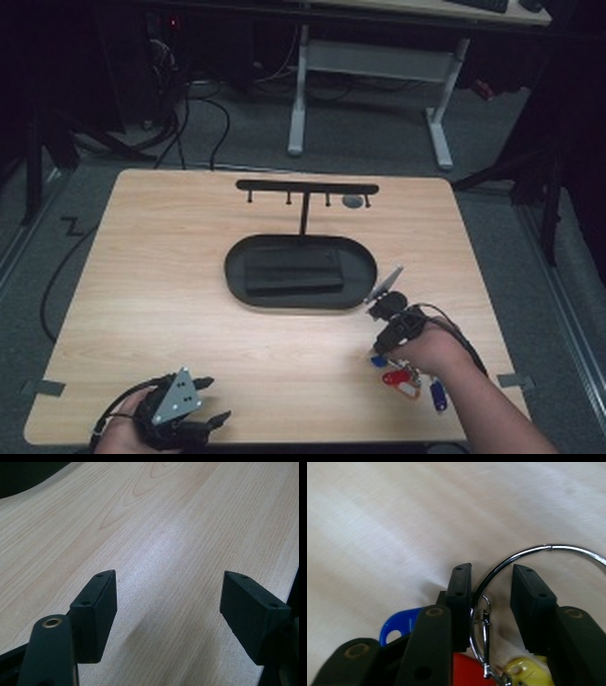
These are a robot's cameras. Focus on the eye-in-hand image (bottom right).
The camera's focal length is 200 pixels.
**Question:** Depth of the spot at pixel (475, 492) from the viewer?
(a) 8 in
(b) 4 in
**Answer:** (b) 4 in

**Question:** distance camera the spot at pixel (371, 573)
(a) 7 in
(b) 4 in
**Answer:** (b) 4 in

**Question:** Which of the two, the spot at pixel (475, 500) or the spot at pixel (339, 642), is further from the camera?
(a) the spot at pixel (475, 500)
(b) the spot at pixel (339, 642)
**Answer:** (b) the spot at pixel (339, 642)

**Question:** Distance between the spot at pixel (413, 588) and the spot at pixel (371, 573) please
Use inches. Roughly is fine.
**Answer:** 1 in

